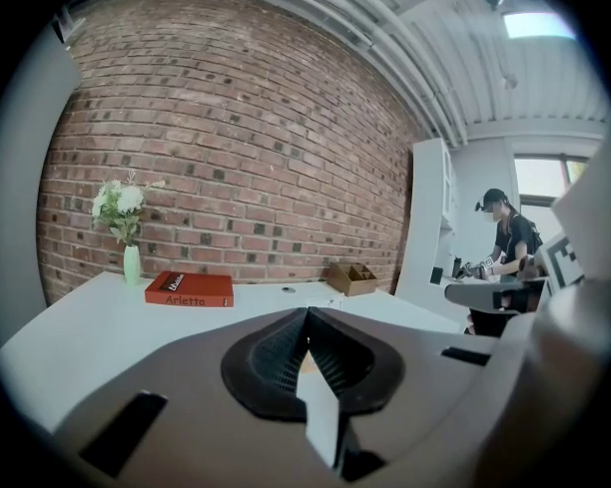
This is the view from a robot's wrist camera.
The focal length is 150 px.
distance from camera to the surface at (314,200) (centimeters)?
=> 66.8 centimeters
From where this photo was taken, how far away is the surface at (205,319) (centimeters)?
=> 30.9 centimeters
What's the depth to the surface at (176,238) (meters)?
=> 0.423 meters
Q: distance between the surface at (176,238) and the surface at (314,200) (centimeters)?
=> 57.2 centimeters
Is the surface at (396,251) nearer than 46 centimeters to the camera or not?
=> No
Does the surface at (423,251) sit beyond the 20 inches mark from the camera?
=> Yes
